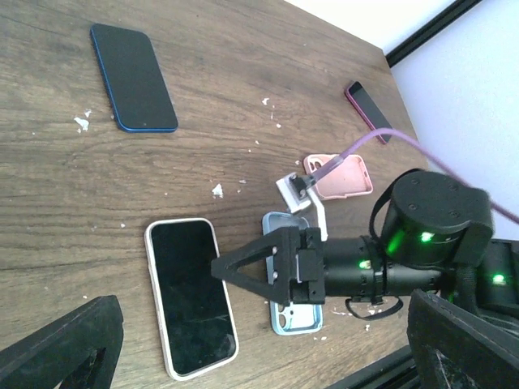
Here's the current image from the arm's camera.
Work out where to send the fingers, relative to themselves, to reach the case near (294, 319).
Looks like 3.8 centimeters to the right, 22.8 centimeters down and 21.8 centimeters forward.
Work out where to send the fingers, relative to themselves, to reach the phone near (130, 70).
Looks like 15.8 centimeters to the left, 5.0 centimeters up and 33.3 centimeters forward.
